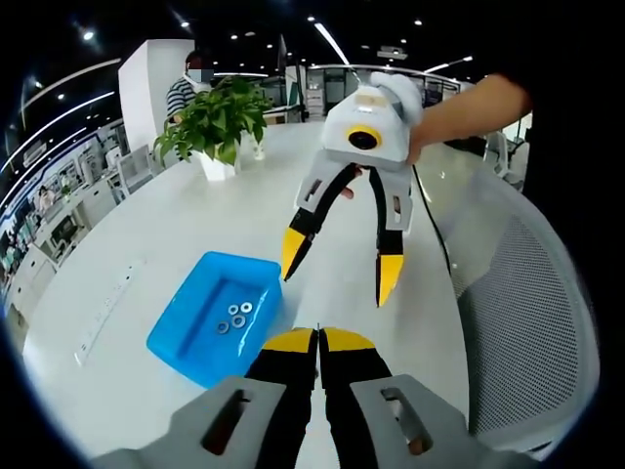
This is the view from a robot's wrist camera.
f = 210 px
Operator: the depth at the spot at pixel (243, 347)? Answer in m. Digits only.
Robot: 0.169
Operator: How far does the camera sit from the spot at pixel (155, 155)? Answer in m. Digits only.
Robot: 0.453
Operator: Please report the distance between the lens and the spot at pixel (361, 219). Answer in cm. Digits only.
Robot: 40.5
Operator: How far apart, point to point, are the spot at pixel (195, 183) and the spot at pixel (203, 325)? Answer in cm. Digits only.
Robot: 59.6
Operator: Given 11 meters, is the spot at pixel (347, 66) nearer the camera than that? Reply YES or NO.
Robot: YES
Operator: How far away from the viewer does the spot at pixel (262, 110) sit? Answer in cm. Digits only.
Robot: 51.7
